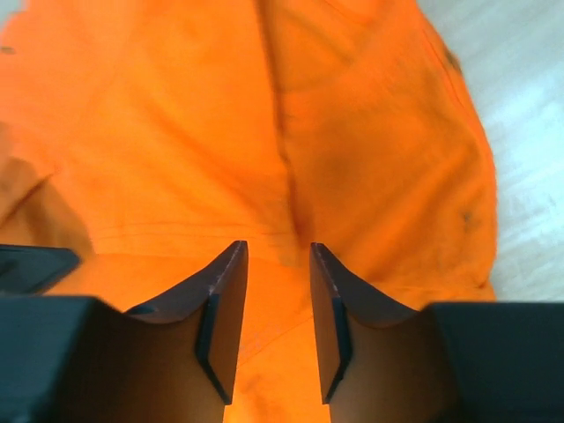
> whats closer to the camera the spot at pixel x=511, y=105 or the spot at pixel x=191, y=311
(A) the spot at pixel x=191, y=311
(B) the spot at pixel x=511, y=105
(A)
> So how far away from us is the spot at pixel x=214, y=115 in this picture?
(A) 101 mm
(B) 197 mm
(B)
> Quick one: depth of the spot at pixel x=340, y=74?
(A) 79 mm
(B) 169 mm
(B)
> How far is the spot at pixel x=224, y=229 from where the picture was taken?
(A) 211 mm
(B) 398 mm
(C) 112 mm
(A)
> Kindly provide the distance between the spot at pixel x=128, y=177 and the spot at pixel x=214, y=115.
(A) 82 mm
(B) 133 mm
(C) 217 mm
(A)
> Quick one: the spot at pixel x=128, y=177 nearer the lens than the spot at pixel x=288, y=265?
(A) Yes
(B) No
(B)
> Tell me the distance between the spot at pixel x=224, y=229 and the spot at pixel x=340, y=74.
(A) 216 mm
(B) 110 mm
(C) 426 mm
(B)
